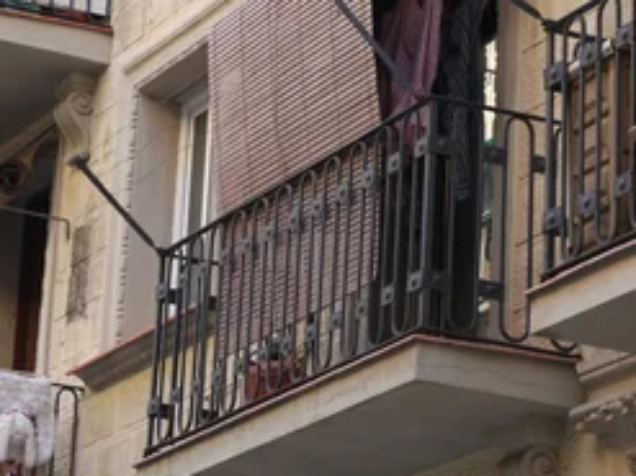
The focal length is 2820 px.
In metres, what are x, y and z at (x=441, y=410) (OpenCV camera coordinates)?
(0.49, 0.68, 11.20)

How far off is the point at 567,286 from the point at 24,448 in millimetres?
6165

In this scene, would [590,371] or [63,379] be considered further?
[63,379]

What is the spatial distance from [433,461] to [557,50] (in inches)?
71.8

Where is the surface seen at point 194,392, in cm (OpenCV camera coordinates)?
(-57, 71, 1296)

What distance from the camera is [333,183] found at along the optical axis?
40.0 feet

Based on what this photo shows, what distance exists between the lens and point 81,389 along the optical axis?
15.8 metres

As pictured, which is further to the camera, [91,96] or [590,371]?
[91,96]

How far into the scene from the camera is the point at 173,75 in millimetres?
15725

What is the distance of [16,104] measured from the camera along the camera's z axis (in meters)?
17.3

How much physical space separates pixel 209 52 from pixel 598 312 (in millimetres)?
4541

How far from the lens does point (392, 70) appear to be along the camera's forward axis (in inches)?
453

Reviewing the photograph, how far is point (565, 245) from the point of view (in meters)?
10.5

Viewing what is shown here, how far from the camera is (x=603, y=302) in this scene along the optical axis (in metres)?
9.79

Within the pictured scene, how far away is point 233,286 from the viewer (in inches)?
507

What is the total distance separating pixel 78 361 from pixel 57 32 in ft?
6.53

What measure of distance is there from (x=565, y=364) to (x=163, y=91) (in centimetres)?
539

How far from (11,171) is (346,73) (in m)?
5.11

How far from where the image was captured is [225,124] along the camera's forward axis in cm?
1364

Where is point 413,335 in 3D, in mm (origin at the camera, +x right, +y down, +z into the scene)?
(366, 376, 10862)

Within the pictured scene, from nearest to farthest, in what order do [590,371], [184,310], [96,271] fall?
[590,371] → [184,310] → [96,271]

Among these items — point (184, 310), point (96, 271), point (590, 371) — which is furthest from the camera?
point (96, 271)

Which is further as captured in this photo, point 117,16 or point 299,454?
point 117,16
